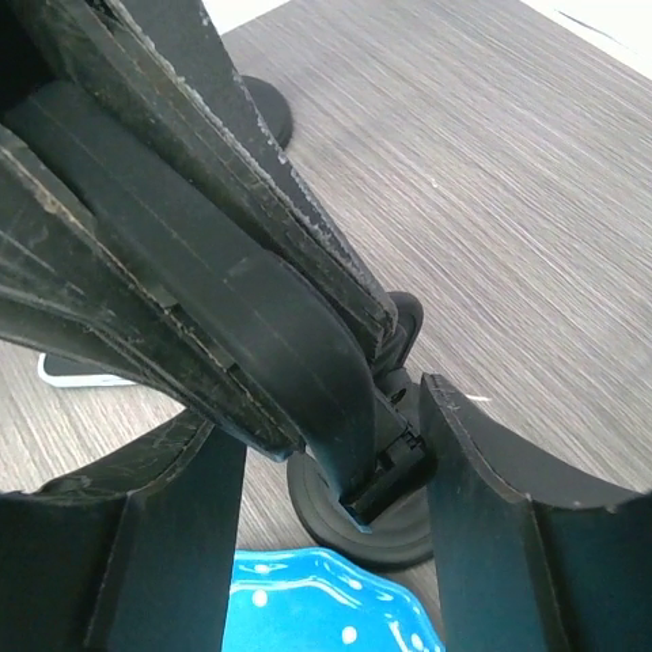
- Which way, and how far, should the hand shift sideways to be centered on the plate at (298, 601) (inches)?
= 0.8 left
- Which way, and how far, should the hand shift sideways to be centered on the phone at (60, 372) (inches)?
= 7.2 left
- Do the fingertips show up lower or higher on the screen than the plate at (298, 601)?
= higher
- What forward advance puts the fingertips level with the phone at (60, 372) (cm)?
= 11.5
